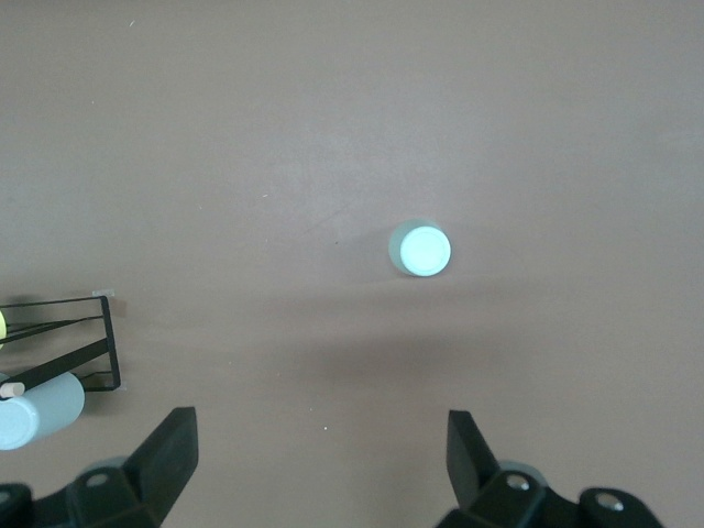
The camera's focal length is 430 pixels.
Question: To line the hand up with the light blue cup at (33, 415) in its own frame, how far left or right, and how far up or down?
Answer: 320 millimetres to the left, 126 millimetres down

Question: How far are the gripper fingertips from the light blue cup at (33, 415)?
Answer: 433 millimetres

